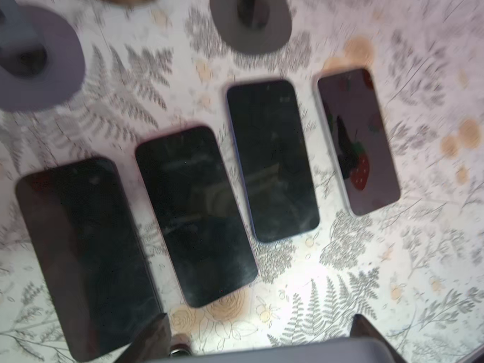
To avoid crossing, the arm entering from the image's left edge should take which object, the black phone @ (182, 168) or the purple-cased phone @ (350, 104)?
The black phone
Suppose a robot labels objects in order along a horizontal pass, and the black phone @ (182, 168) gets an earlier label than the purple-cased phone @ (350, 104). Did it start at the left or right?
Left
